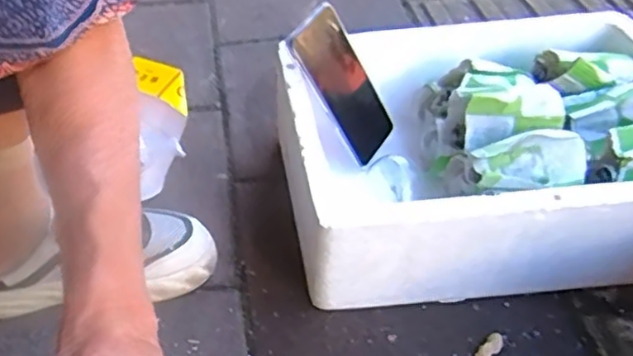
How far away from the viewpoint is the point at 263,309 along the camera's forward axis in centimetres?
58.3

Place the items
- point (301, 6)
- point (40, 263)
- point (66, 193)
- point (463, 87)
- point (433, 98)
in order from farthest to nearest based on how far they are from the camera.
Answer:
point (301, 6)
point (433, 98)
point (463, 87)
point (40, 263)
point (66, 193)

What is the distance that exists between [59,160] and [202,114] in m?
0.507

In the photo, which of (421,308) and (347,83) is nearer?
(421,308)

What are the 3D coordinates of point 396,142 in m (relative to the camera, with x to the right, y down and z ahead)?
(0.089, -0.040, 0.759)

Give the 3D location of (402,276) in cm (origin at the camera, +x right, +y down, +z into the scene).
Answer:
(7.3, 8.7, 56.2)

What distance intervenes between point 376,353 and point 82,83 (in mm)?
367

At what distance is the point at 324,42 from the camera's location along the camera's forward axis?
65.7 centimetres

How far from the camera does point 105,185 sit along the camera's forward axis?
30.8cm

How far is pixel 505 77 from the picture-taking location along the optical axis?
26.99 inches

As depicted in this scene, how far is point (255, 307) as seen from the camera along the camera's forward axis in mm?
584

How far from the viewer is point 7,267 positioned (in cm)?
52.9

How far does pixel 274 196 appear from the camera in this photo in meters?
0.704

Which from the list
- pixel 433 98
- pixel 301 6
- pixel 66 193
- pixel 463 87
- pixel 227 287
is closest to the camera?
pixel 66 193

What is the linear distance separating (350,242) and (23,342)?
1.041ft

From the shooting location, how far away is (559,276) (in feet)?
1.995

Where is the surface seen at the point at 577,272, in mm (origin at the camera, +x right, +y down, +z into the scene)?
(234, 89, 609)

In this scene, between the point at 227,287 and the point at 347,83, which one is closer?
the point at 227,287

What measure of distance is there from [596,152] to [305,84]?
0.910 ft

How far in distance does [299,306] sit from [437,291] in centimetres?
12.7

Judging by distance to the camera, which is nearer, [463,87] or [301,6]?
[463,87]

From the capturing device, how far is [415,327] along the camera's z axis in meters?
0.593

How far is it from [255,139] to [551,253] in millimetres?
361
